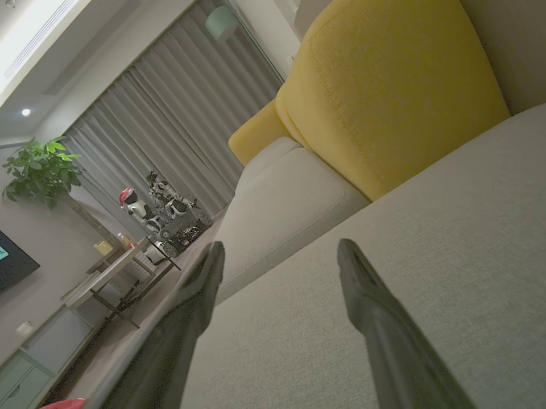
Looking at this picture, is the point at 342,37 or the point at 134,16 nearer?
the point at 342,37

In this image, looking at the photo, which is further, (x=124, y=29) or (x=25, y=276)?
(x=124, y=29)

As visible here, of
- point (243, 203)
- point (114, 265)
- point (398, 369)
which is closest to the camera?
point (398, 369)

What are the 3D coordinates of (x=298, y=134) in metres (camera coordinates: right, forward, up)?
(0.152, 1.712, 0.417)

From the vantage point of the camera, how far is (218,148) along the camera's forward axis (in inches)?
149.66

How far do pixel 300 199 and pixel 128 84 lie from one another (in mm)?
3696

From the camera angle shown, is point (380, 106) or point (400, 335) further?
point (380, 106)

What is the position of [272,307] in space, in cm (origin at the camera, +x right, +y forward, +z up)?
(0.0, 38.4, -14.4)

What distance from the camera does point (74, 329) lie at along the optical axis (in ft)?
7.232

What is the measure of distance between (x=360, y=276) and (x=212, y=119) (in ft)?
12.689

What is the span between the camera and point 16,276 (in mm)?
2346

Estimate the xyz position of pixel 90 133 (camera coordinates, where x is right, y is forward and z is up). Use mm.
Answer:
(-2396, 3755, 926)

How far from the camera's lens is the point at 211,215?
4.002 meters

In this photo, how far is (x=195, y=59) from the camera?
3538 millimetres

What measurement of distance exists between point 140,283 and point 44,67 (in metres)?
2.507

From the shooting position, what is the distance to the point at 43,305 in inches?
95.90

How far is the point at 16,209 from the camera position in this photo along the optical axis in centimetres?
283.0

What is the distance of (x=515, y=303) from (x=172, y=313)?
237 mm

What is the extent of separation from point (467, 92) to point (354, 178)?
0.284 m

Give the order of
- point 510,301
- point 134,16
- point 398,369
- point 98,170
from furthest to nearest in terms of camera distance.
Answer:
point 98,170
point 134,16
point 510,301
point 398,369

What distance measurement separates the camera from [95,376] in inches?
71.38

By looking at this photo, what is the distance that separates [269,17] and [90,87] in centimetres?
270.1

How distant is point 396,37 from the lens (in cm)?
49.9
